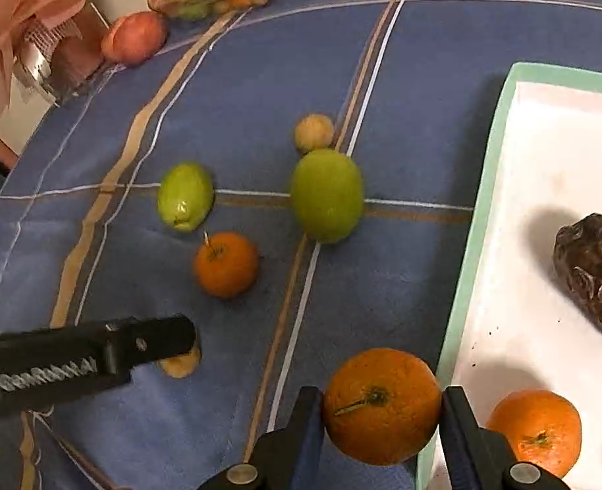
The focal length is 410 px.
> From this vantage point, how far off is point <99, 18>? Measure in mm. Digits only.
519
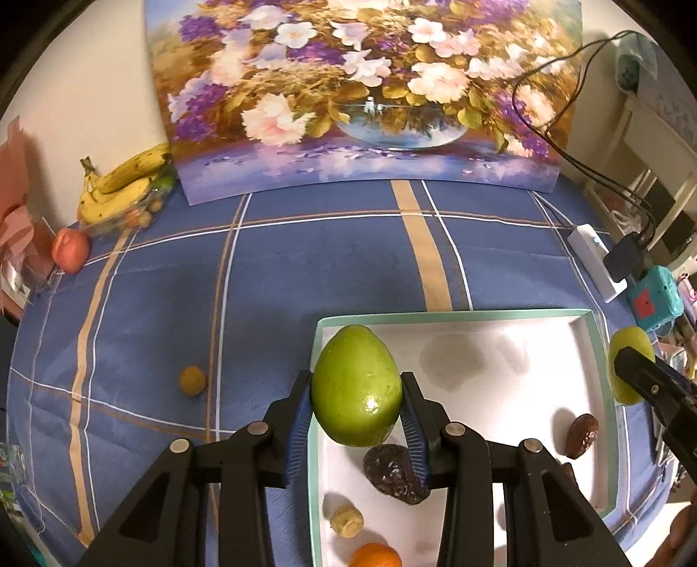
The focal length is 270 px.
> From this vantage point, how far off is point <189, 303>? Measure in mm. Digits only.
244
